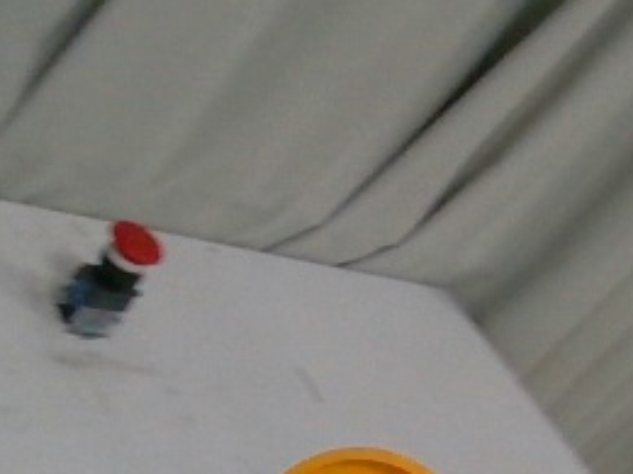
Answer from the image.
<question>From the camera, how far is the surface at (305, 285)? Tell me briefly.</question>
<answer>That's 900 millimeters.</answer>
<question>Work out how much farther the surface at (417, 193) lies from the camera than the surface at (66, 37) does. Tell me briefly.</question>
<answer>Roughly 308 millimeters.</answer>
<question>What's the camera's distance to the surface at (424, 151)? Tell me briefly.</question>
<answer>The surface at (424, 151) sits about 864 millimeters away.</answer>
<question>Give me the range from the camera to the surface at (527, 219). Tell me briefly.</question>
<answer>Around 1043 millimeters.</answer>
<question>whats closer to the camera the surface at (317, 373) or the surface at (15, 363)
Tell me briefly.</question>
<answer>The surface at (15, 363) is in front.</answer>
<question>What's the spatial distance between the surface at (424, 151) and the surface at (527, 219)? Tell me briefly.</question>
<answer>They're about 228 millimeters apart.</answer>
